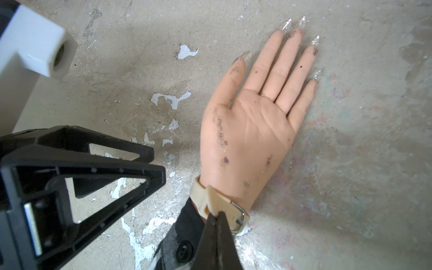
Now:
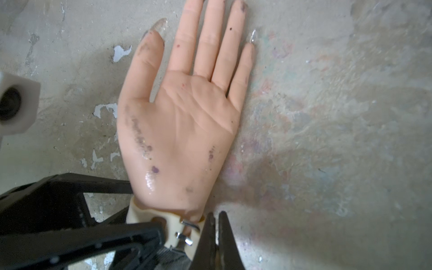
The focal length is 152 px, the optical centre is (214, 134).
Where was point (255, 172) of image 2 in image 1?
[299, 187]
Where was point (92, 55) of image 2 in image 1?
[156, 46]
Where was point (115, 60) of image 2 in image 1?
[179, 57]
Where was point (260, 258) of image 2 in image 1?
[291, 257]
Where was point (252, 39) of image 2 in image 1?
[315, 77]
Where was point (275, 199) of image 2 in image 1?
[313, 212]
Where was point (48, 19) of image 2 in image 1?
out of view
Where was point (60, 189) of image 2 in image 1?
moved
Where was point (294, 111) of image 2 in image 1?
[342, 145]
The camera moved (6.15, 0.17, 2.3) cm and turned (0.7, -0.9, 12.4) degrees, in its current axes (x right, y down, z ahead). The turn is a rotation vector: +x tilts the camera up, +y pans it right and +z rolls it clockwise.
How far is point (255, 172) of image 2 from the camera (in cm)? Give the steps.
Same point in image 1: (299, 187)
Lens distortion: small
With the camera's turn undone = (299, 187) rotated by (-0.7, 0.9, -12.4) degrees = (312, 170)
Parallax in x = 312 − 255 = 57 px
Pixels from centre = 312 − 214 = 98 px
Depth = (focal length × move right − pixels from centre × move ahead) / parallax = (152 × 6.15 − 98 × 2.3) / 57 = (934.8 − 225.4) / 57 = 709.4 / 57 = 12.4 cm
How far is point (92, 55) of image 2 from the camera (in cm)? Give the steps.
Same point in image 1: (156, 46)
Lens distortion: small, but non-square pixels can throw off triangulation
Estimated depth ≈ 21.1 cm
